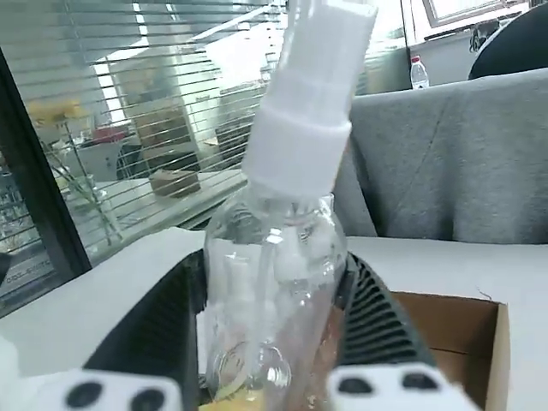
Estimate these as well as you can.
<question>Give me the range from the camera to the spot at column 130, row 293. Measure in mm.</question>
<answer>553</answer>
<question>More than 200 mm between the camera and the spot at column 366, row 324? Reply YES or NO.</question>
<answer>NO</answer>
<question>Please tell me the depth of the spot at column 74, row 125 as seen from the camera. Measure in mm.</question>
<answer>805</answer>
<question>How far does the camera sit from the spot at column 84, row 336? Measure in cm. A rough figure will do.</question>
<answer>48</answer>
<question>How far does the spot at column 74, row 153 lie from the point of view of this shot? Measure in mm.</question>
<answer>805</answer>
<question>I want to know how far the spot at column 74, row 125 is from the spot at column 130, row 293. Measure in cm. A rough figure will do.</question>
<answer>43</answer>
